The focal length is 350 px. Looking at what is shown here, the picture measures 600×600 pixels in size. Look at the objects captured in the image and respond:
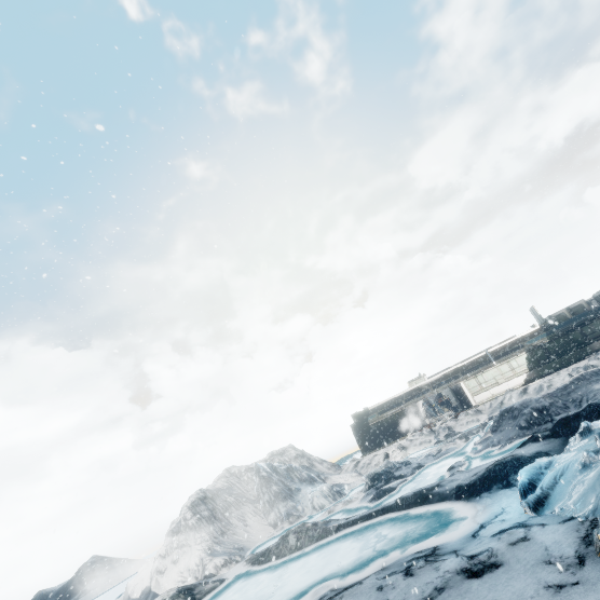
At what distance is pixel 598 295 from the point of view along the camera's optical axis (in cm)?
3420

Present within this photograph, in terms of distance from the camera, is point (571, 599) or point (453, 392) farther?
point (453, 392)

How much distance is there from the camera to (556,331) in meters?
33.5

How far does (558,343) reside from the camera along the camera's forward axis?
33442 mm

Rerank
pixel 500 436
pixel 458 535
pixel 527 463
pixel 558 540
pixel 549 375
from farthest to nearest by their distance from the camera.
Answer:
pixel 549 375 > pixel 500 436 > pixel 527 463 > pixel 458 535 > pixel 558 540

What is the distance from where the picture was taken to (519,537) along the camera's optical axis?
852 centimetres

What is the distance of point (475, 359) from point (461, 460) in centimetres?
2100

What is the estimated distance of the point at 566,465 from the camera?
1044 cm

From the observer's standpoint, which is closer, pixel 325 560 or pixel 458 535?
pixel 458 535

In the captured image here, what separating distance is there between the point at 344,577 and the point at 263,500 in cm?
1965

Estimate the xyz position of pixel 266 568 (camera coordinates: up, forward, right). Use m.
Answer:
(-14.48, 18.48, -1.78)

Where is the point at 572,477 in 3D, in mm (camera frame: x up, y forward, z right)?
(-5238, 9775, 8019)

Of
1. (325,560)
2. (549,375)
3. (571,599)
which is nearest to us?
(571,599)

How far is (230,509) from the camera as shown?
28.9 m

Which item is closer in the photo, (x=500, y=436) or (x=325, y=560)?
(x=325, y=560)

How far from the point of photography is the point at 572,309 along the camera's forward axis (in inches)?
1376

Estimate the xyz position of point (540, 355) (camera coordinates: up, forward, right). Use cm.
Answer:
(-573, 3398, 2438)

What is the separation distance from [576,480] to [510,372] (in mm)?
29161

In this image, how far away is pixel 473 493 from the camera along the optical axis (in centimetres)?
1388

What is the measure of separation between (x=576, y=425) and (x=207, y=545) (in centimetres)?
2386

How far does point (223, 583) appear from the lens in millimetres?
19067

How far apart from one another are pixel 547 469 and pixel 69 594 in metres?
58.3

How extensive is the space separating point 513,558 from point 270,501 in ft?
84.0
